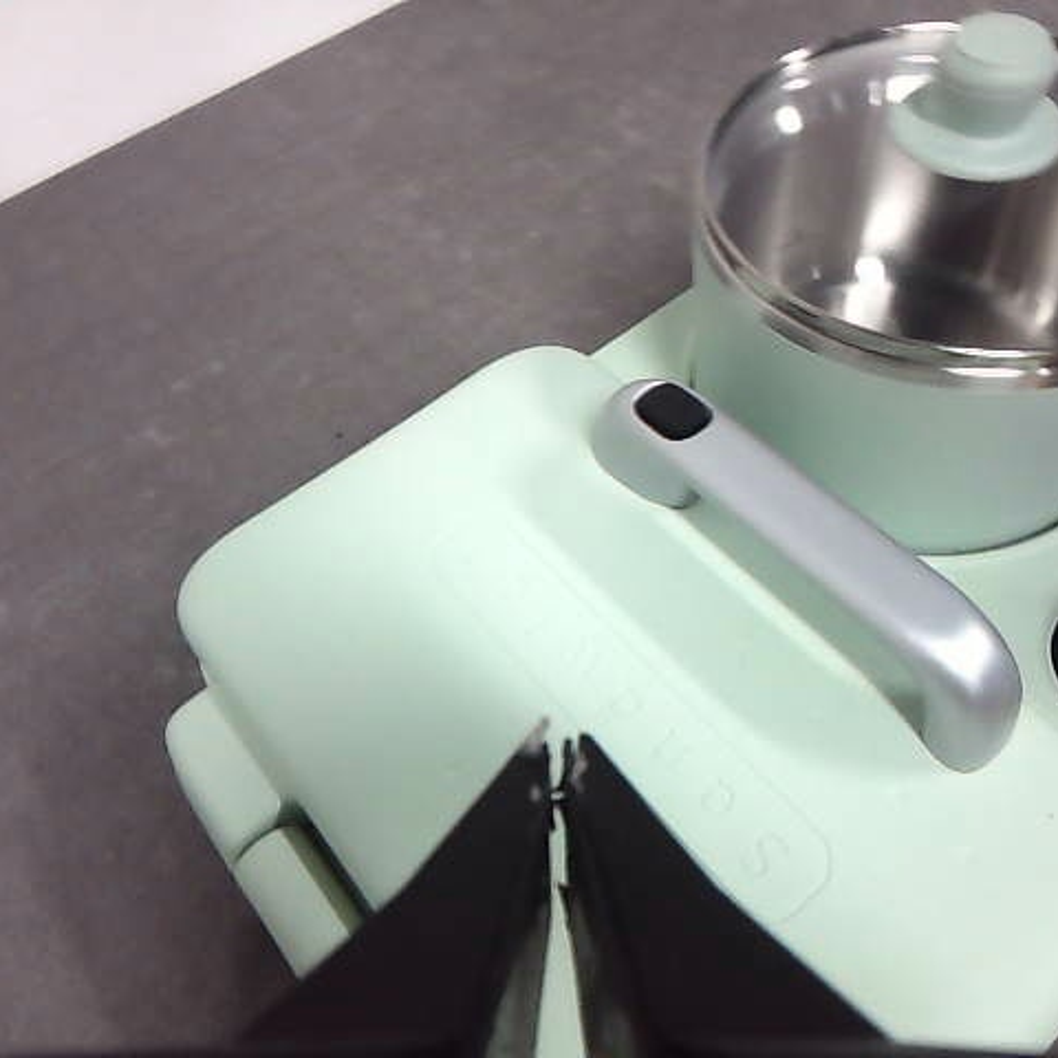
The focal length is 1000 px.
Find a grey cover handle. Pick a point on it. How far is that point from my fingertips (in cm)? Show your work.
Where the fingertips would meet: at (567, 770), depth ≈ 12.3 cm
Grey cover handle: at (818, 574), depth ≈ 25.5 cm
Ahead = object depth - fingertip depth = 25.5 - 12.3 = 13.2 cm
Right of the fingertips ≈ 6.5 cm
Down from the fingertips ≈ -1.8 cm
Distance = √(ahead² + right² + down²) = √(13.2² + 6.5² + (-1.8)²) = 14.8 cm
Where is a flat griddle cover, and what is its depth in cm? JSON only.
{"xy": [474, 662], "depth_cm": 28.7}
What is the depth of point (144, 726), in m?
0.384
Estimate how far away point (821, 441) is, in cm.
30.8
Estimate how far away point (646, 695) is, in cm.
27.5
